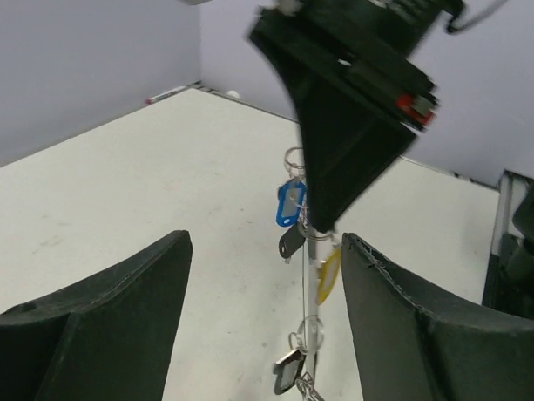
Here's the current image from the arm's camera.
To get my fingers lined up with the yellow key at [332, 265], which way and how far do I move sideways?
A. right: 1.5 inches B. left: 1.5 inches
A
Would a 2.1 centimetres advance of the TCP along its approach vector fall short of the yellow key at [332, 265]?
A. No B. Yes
B
